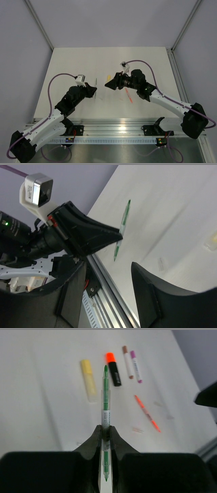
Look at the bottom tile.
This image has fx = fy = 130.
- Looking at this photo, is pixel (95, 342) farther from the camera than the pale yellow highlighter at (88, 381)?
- yes
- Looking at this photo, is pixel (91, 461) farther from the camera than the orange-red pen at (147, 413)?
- no
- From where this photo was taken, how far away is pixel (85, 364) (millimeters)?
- 340 millimeters
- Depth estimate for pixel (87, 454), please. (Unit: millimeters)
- 72 millimeters
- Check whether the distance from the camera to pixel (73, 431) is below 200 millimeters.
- no
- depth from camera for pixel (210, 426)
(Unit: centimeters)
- 56.7 centimeters
